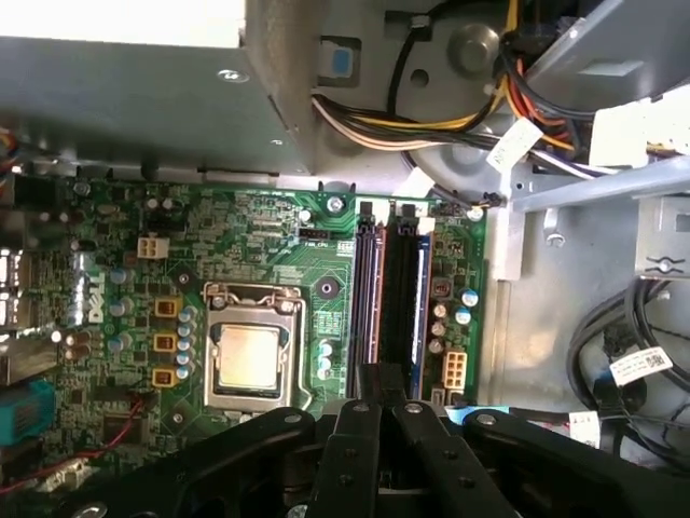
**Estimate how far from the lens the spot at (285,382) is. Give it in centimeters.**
22.0

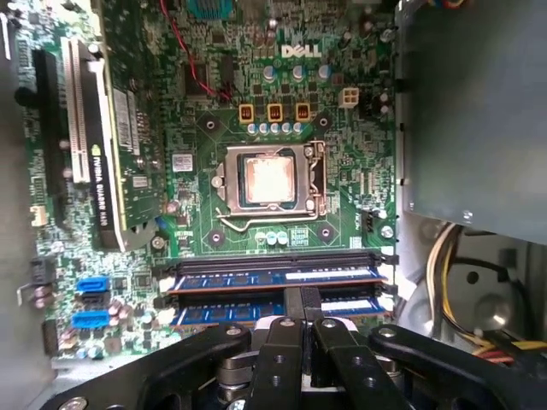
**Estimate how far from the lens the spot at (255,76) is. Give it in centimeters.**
22.1

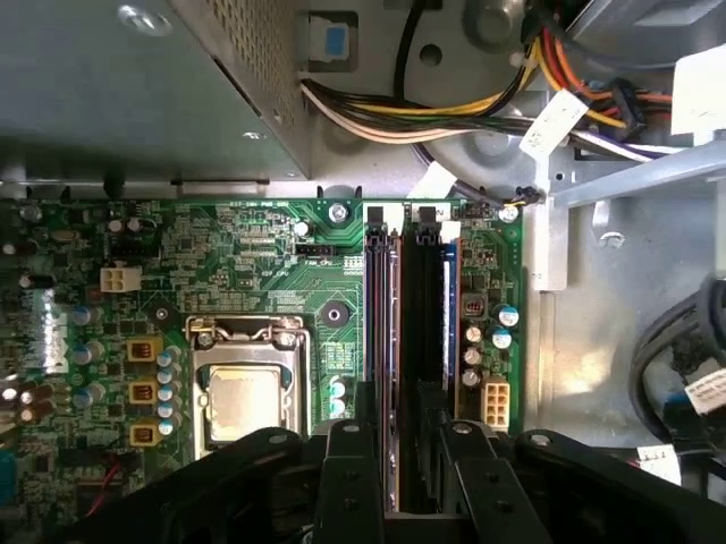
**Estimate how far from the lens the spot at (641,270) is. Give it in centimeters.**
20.8

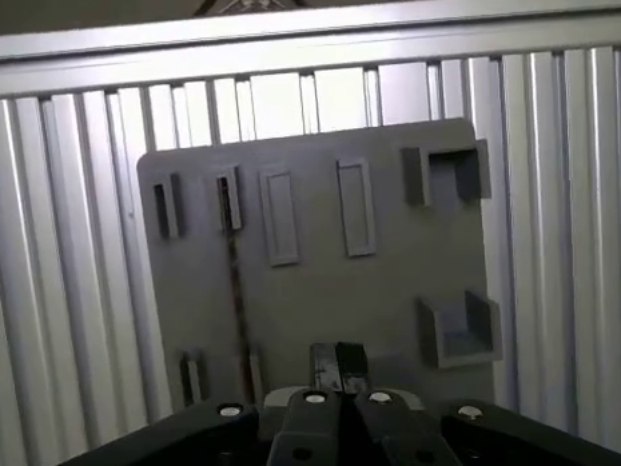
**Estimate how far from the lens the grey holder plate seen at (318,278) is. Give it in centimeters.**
32.8

